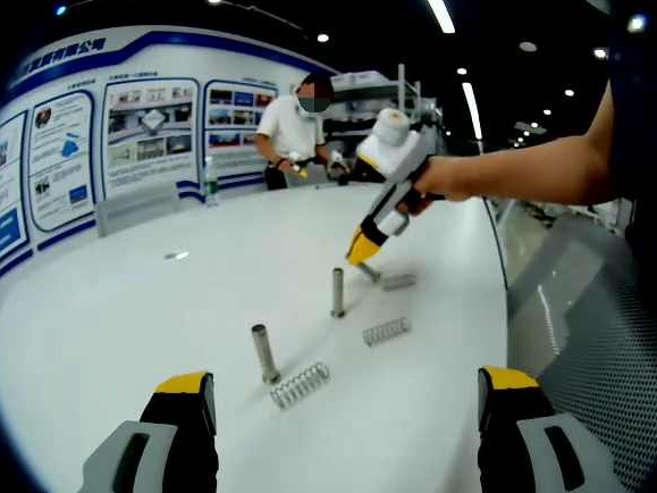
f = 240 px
[request] Please tell me the depth of the person at 294,136 as seen from the camera. Report lengths in cm.
[reply] 147.2
[request] Compute the norm of the vector from the surface at 521,281 to the person at 294,136. Report lengths in cm.
[reply] 151.6
[request] What's the distance from my viewpoint to the surface at 288,207 (cm)?
[reply] 88.3
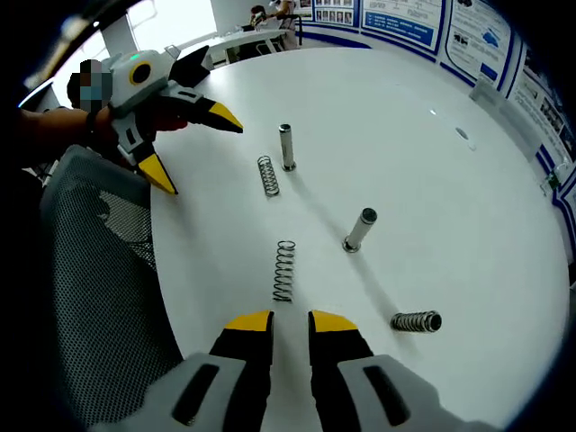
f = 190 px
[request] Please tell me the depth of the surface at 256,220 as seen from the camera. Report lengths in cm.
[reply] 18.9
[request] Compute the norm of the vector from the surface at 357,272 to the surface at 382,283. Report lengths in cm.
[reply] 2.7
[request] What's the distance from my viewpoint to the surface at 310,238 (cm)?
[reply] 17.7
